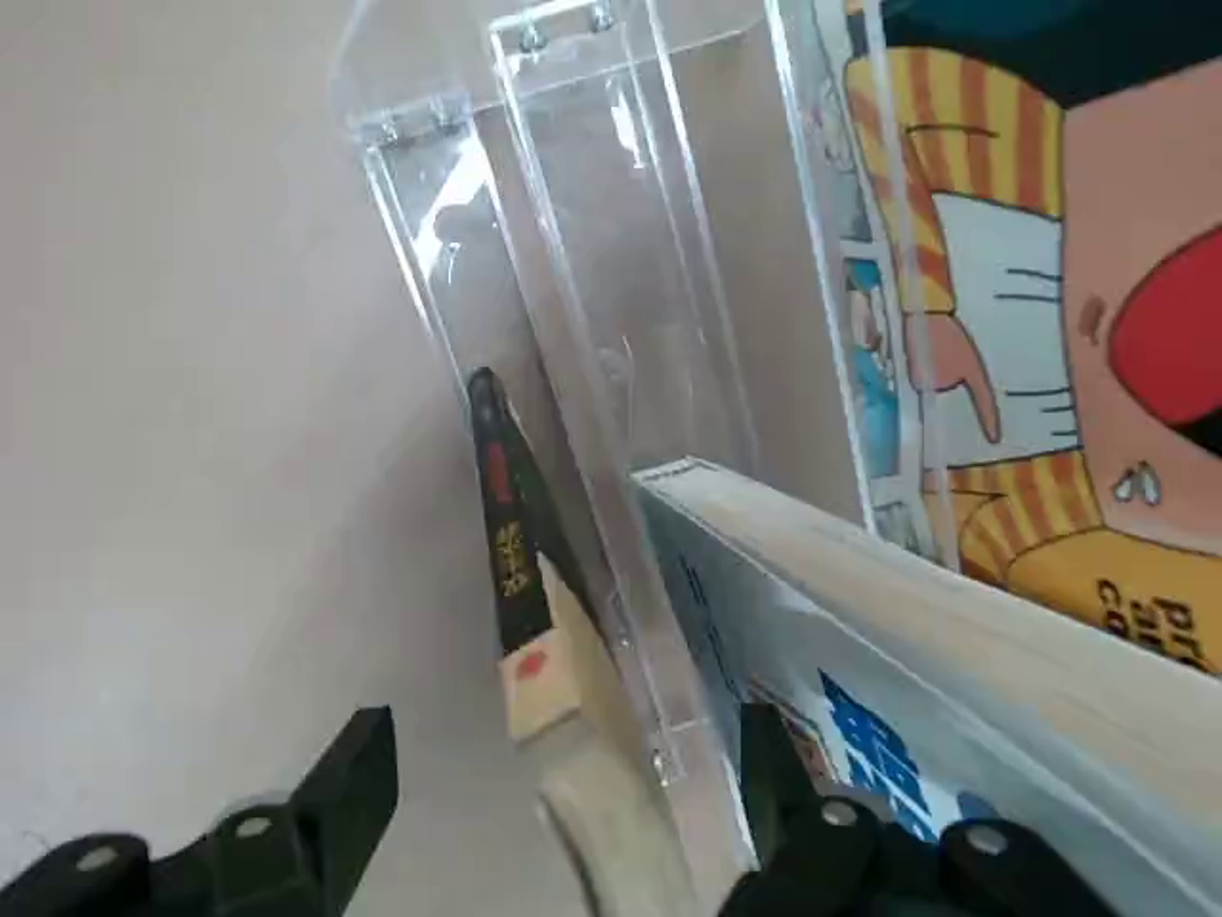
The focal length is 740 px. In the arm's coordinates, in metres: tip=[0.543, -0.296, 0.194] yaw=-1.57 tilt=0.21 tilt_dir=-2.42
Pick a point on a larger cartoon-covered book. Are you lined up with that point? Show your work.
Larger cartoon-covered book: pixel (1014, 381)
Spot straight below the gripper: (573, 720)
Gap right in the image ≈ 0.073 m
Gap up in the image ≈ 0.074 m
Image right, in the arm's axes = (cos(yaw), sin(yaw)) = (cos(-1.57), sin(-1.57)) = (0.001, -1.000)
Image up, in the arm's axes = (-sin(yaw), cos(yaw)) = (1.000, 0.001)
Move = gap right · image right + gap up · image up = 0.073 · (0.001, -1.000) + 0.074 · (1.000, 0.001) = (0.074, -0.073) m
Goal = tip + move = (0.543, -0.296) + (0.074, -0.073) = (0.617, -0.369) m
Distance to move = √(0.074² + (-0.073)²) = 0.104 m
Lined up (within 0.02 m)? 0.104 ≥ 0.02, so no
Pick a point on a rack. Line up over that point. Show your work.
Rack: pixel (611, 381)
Spot straight below the gripper: (573, 720)
Gap right in the image ≈ 0.033 m
Gap up in the image ≈ 0.042 m
Image right, in the arm's axes = (cos(yaw), sin(yaw)) = (cos(-1.57), sin(-1.57)) = (0.001, -1.000)
Image up, in the arm's axes = (-sin(yaw), cos(yaw)) = (1.000, 0.001)
Move = gap right · image right + gap up · image up = 0.033 · (0.001, -1.000) + 0.042 · (1.000, 0.001) = (0.042, -0.033) m
Goal = tip + move = (0.543, -0.296) + (0.042, -0.033) = (0.585, -0.329) m
Distance to move = √(0.042² + (-0.033)²) = 0.053 m
Lined up to begin with (within 0.02 m)? 0.053 ≥ 0.02, so no
